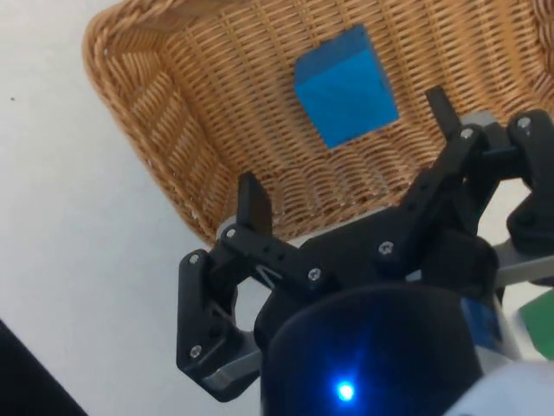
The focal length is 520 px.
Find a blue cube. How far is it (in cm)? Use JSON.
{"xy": [345, 86], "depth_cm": 32.1}
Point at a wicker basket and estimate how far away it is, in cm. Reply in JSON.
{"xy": [164, 130], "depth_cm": 37.1}
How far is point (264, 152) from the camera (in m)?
0.41
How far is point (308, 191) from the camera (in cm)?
40.3
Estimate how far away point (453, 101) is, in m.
0.38
